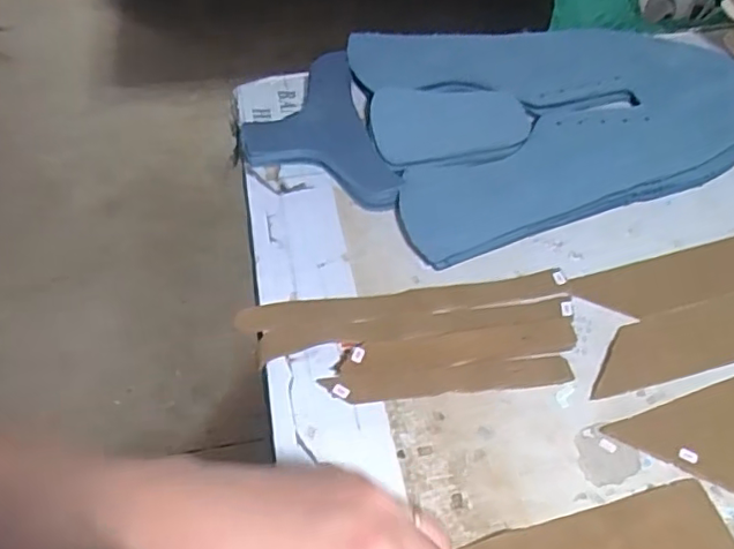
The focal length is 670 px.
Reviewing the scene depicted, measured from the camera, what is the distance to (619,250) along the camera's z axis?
415mm

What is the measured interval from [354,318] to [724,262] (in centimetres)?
23.0

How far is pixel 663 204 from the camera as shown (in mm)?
437

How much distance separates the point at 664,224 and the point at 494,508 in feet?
0.736

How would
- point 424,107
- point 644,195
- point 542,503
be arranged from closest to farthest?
point 542,503 → point 644,195 → point 424,107

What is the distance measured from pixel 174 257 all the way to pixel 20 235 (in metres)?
0.372

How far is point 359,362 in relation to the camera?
1.160 feet

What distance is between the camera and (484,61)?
50.8cm

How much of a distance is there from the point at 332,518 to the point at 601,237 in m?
0.270

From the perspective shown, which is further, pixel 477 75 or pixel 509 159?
pixel 477 75

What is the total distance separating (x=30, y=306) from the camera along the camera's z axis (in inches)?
58.01

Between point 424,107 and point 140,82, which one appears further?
point 140,82

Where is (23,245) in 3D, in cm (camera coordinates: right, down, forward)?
(-79.0, -6.8, 153.6)

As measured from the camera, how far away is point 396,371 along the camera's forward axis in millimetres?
354

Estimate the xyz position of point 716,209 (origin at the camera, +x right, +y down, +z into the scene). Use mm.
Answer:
(228, -43, 436)

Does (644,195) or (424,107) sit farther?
(424,107)

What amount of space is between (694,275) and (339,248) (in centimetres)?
21.4

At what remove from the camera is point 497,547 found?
29.9 cm

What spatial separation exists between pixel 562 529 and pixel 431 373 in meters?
0.099

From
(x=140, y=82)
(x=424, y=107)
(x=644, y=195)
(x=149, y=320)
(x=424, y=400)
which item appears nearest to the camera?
(x=424, y=400)

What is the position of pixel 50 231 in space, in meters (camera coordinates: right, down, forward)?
(-0.736, -0.101, 1.551)

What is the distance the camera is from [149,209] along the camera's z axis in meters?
1.565

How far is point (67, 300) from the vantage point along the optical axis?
147.9 cm
